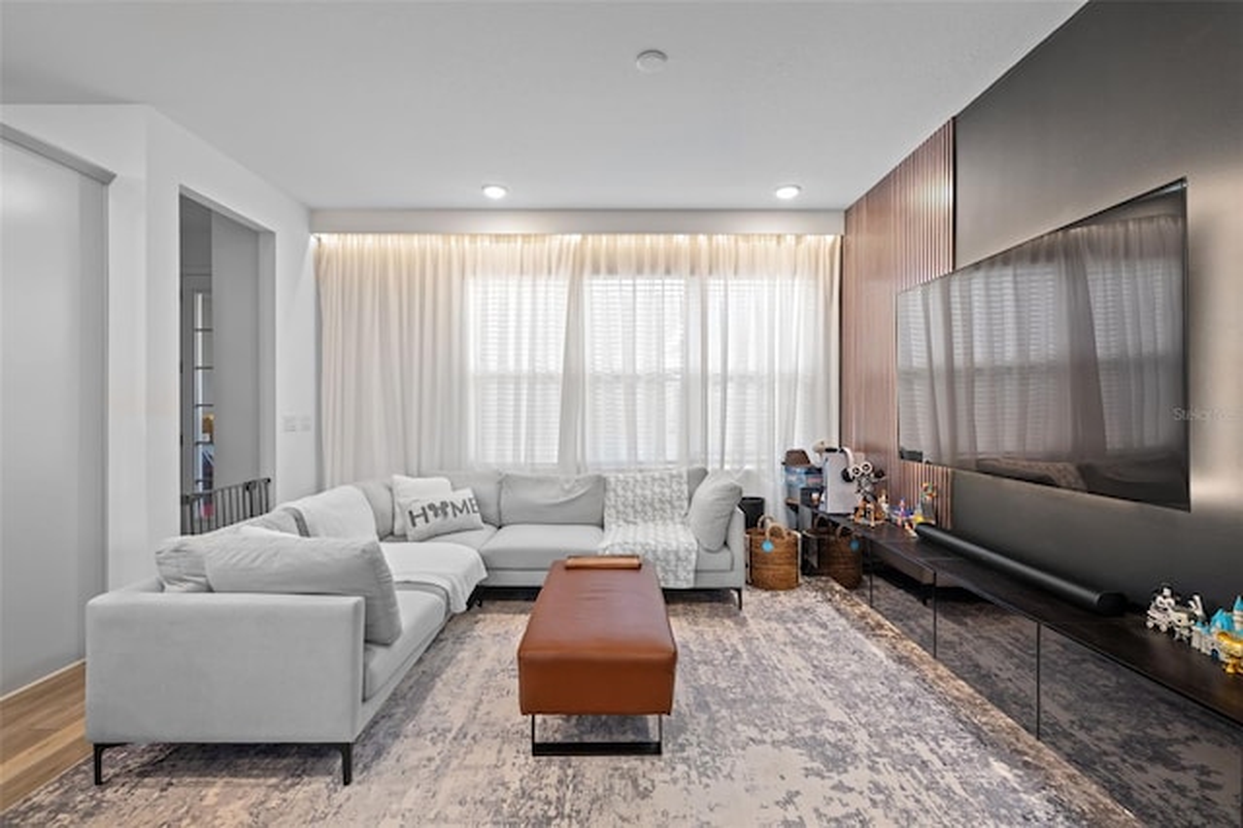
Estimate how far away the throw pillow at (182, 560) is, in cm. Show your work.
Opposite edges: (183, 535), (183, 592)
Real size ≈ 19.6 cm
Size in pixels = 592 − 535 = 57 px
Focal length ≈ 630 px
Distance from the camera = focal length × real size ÷ size in pixels = 630 × 19.6 ÷ 57 = 216.6 cm
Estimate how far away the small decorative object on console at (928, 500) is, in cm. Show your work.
Opposite edges: (927, 481), (927, 523)
Real size ≈ 23.1 cm
Size in pixels = 523 − 481 = 42 px
Distance from the camera = focal length × real size ÷ size in pixels = 630 × 23.1 ÷ 42 = 346.5 cm
